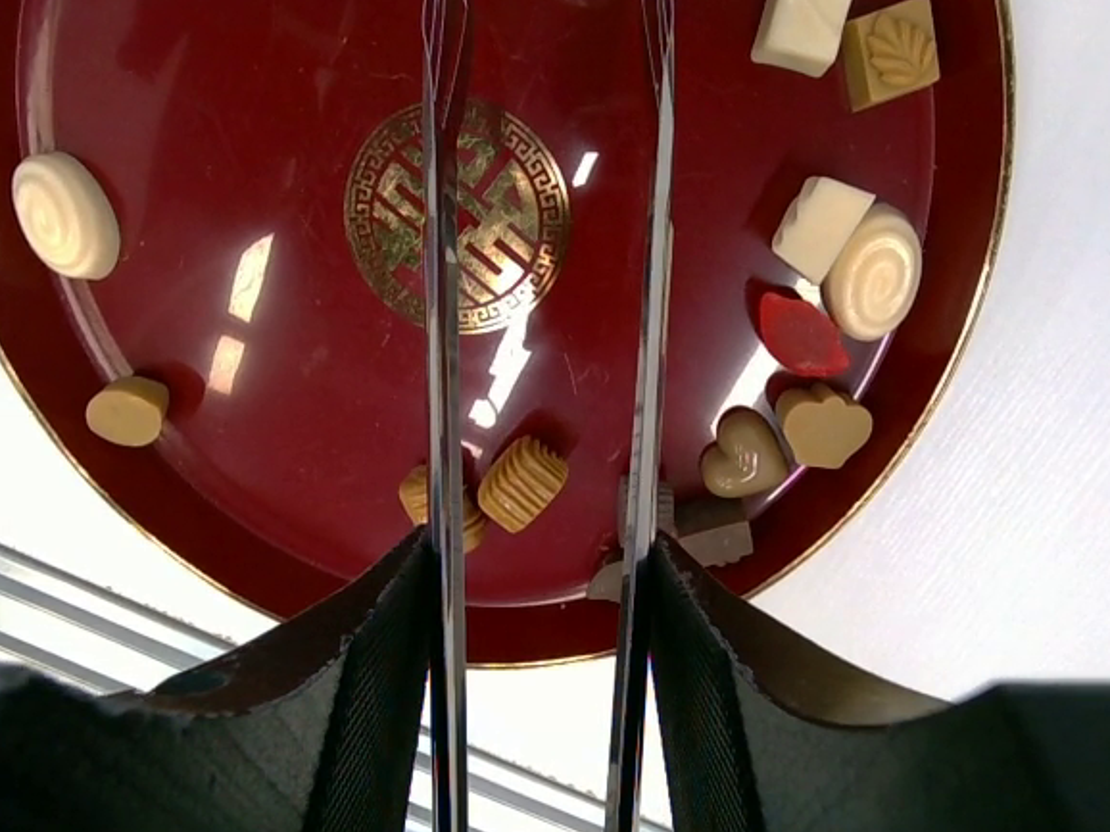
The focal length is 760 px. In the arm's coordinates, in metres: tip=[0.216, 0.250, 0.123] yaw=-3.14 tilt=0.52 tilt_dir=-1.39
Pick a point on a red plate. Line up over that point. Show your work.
Red plate: pixel (246, 123)
Going straight down, the gripper lands at: (579, 397)
Offset right in the picture ≈ -0.101 m
Offset up in the picture ≈ 0.082 m
Picture right, in the arm's axes = (cos(yaw), sin(yaw)) = (cos(-3.14), sin(-3.14)) = (-1.000, -0.002)
Picture up, in the arm's axes = (-sin(yaw), cos(yaw)) = (0.002, -1.000)
Move = offset right · picture right + offset up · picture up = -0.101 · (-1.000, -0.002) + 0.082 · (0.002, -1.000) = (0.101, -0.082) m
Target = tip + move = (0.216, 0.250) + (0.101, -0.082) = (0.317, 0.168) m
Length of the move = √(0.101² + (-0.082)²) = 0.130 m
Already lined up (within 0.02 m)? 0.130 ≥ 0.02, so no
